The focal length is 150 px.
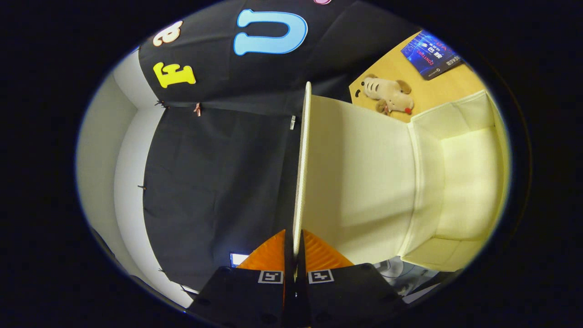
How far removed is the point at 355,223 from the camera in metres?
0.17

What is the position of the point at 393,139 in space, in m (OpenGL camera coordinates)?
(0.156, 0.055, -0.197)

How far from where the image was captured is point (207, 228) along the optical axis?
29.46 inches

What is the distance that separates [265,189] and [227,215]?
0.30 m

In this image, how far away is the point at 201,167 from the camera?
792 millimetres

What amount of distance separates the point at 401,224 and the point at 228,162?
884 millimetres

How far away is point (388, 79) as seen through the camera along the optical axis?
38.5 cm

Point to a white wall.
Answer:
(109, 150)

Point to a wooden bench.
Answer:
[437,89]

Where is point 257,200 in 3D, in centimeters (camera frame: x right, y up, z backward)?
(-22.6, -20.7, -84.5)

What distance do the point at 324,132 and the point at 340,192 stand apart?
8.3 cm

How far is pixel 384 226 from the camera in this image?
0.18 meters

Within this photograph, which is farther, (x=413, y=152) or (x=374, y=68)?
(x=374, y=68)

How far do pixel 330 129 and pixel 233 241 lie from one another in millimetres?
933

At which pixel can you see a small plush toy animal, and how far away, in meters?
(390,95), 0.345 meters

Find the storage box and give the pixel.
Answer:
[464, 182]

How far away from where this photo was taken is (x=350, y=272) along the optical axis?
0.06 m

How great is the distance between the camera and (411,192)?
19.8 cm

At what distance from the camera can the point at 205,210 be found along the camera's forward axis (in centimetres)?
76.3

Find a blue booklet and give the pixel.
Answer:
(430,53)

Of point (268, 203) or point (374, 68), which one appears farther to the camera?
point (268, 203)

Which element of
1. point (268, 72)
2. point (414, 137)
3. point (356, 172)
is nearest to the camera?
point (356, 172)
